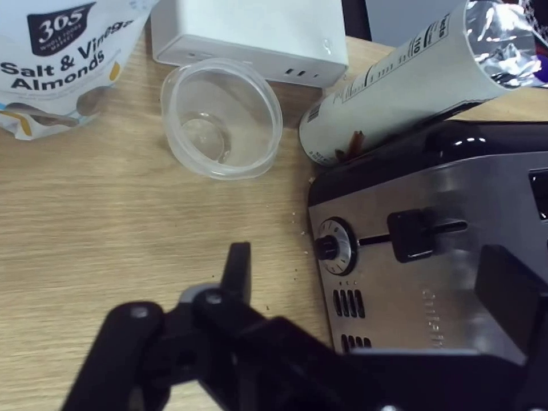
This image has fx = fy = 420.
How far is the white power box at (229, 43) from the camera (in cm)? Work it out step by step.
Real size ≈ 17.7 cm
Opposite edges: (152, 43), (345, 43)
Size in the image = 345 - 152 = 193 px
Distance from the camera = focal length * real size / size in the image = 420 * 17.7 / 193 = 38.5 cm
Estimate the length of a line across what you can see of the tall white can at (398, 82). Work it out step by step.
Real size ≈ 20.0 cm
Opposite edges: (300, 122), (530, 30)
Size in the image = sqrt((530 - 300)^2 + (122 - 30)^2) = 248 px
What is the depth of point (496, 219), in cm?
25.9
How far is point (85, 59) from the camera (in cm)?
21.6
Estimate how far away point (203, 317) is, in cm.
10.8
